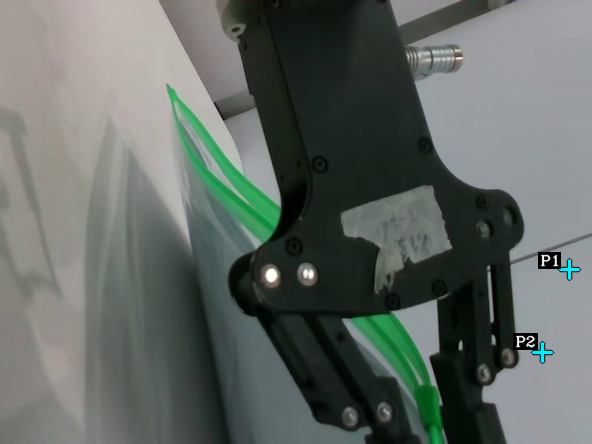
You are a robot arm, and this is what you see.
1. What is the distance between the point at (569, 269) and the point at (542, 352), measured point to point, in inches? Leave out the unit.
3.5
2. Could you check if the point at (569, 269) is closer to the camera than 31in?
yes
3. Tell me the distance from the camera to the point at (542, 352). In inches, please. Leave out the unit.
19.9
